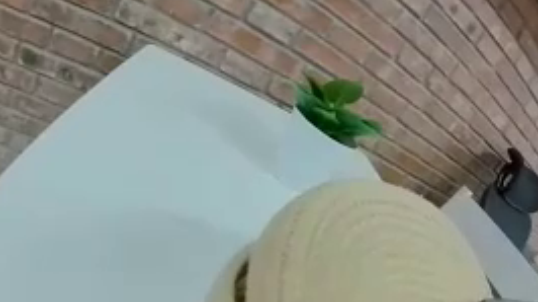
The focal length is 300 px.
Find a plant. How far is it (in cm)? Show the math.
Location: (322, 104)
Endpoints: (323, 84), (351, 145)
Span in pixels = √((351 − 323)² + (145 − 84)²) = 67 px
Physical span ≈ 9.2 cm
Distance = focal length × physical span / span in pixels = 300 × 9.2 / 67 = 41.2 cm
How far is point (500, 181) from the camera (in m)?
0.90
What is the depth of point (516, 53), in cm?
76.4
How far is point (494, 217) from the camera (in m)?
0.85
